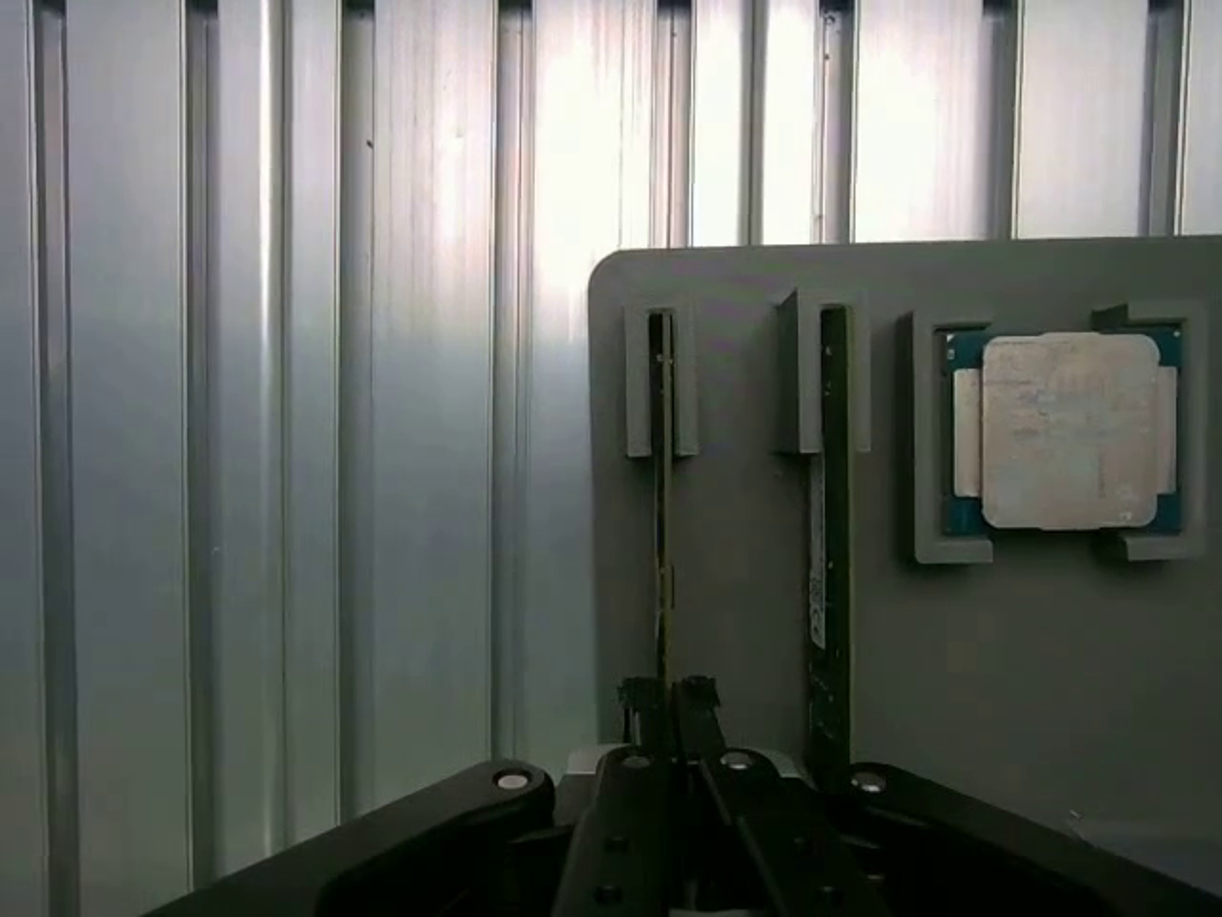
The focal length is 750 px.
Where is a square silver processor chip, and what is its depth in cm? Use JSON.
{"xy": [1072, 425], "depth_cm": 16.3}
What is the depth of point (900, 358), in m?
0.175
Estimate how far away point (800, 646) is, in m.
0.180
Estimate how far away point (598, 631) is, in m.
0.186
